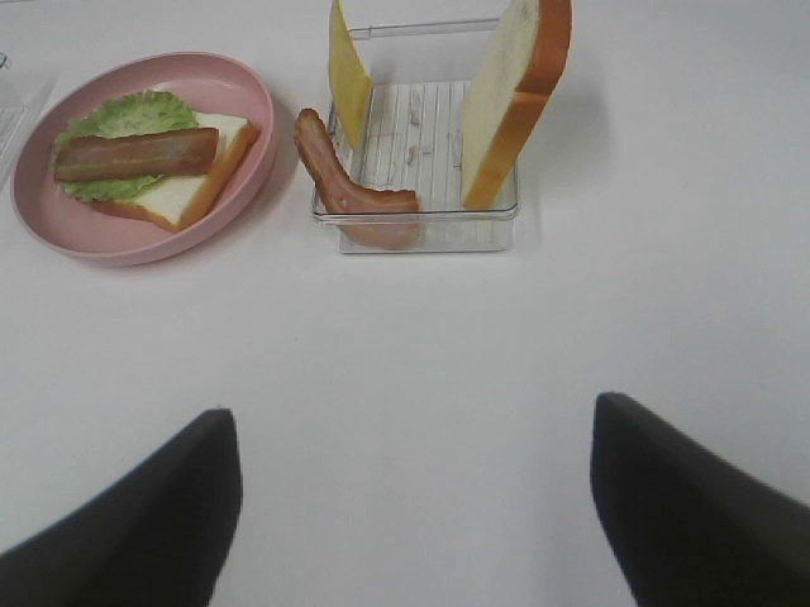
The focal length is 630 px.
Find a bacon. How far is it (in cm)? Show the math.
Position in the image: (186, 151)
Opposite edges: (56, 159), (215, 150)
Size in the image = √((215 − 56)² + (159 − 150)²) = 159 px
True size ≈ 12.7 cm
Distance = focal length × true size / size in the image = 630 × 12.7 / 159 = 50.3 cm
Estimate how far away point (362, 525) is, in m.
0.34
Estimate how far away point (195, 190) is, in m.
0.46
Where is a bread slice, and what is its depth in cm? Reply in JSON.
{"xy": [510, 89], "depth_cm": 37.0}
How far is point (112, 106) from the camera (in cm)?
51.9
